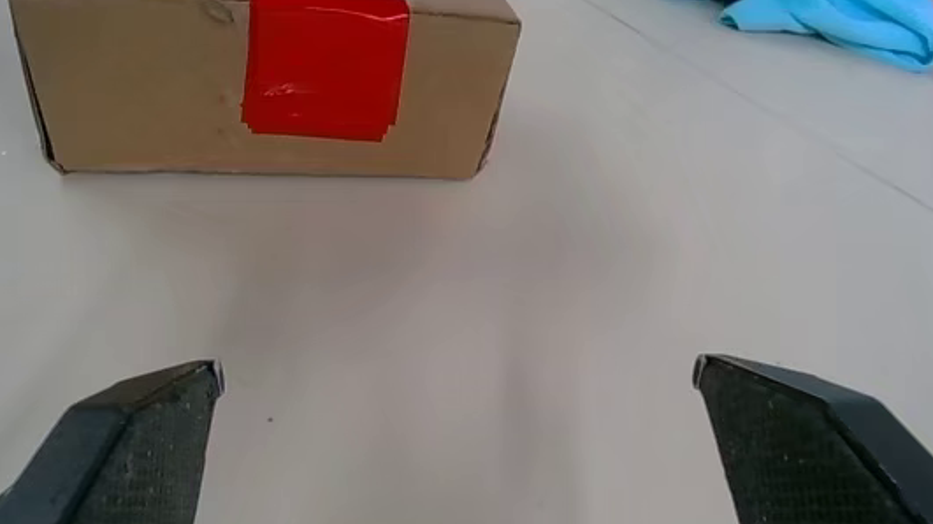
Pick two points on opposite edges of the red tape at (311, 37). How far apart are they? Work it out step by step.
Actual span ≈ 4.6 cm
Opposite edges: (251, 34), (407, 44)
Span in pixels = √((407 - 251)² + (44 - 34)²) = 156 px
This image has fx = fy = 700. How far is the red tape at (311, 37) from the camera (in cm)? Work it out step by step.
Distance = focal length · actual span / span in pixels = 700 · 4.6 / 156 = 20.6 cm
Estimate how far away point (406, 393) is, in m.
0.185
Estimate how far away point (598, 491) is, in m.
0.171
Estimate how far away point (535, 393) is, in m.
0.192
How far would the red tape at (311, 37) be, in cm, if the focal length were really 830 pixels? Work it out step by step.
Distance = focal length · actual span / span in pixels = 830 · 4.6 / 156 = 24.5 cm
